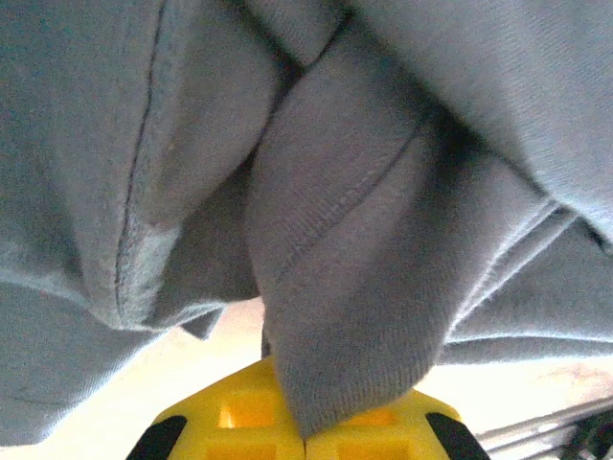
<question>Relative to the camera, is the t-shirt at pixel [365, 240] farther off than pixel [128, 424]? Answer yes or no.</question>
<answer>no</answer>
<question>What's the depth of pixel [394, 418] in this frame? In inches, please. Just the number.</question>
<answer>2.5</answer>
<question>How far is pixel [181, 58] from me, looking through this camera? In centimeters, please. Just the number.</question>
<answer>6.7</answer>
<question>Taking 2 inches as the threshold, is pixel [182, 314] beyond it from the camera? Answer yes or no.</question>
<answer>yes</answer>
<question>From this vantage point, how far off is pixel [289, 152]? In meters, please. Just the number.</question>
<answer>0.079</answer>
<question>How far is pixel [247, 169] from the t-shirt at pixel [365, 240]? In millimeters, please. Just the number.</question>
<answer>33</answer>
